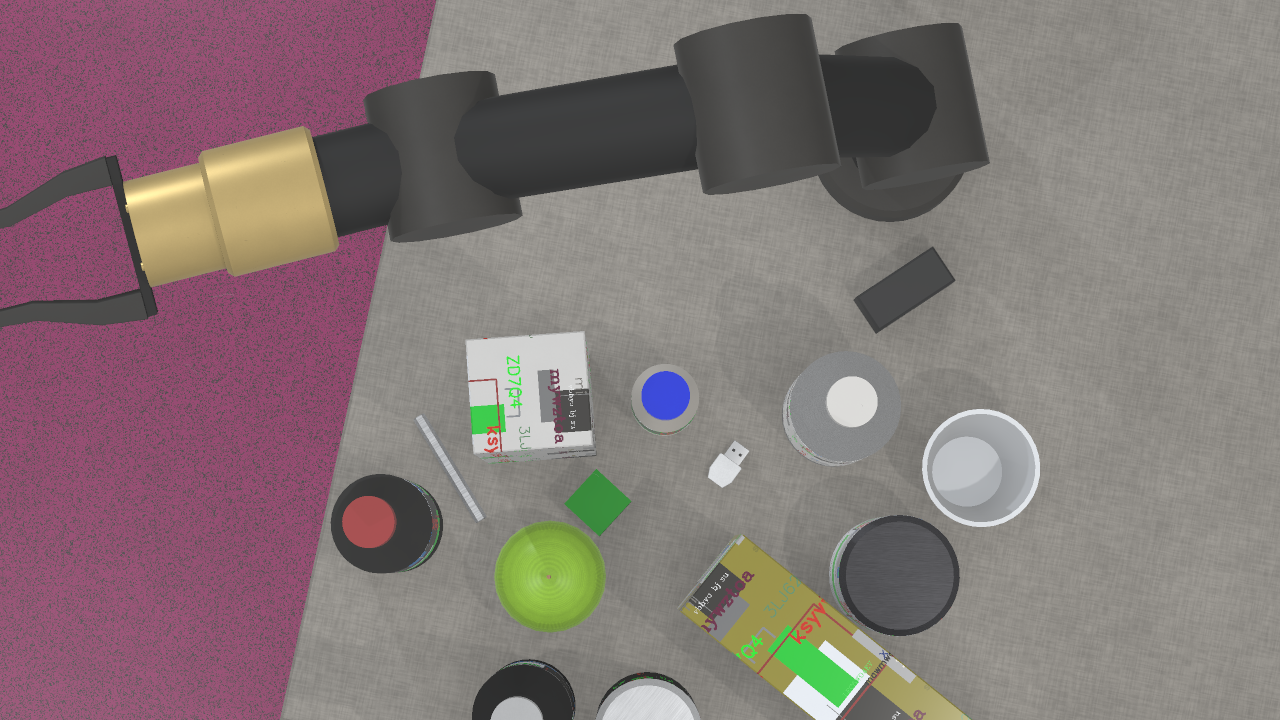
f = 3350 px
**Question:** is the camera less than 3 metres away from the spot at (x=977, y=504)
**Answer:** Yep.

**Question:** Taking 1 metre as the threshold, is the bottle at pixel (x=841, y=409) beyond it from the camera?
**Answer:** Yep.

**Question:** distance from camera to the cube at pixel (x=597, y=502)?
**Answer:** Somewhere near 2.13 metres.

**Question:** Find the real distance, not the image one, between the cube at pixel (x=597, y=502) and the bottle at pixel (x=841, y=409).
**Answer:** Roughly 0.22 metres.

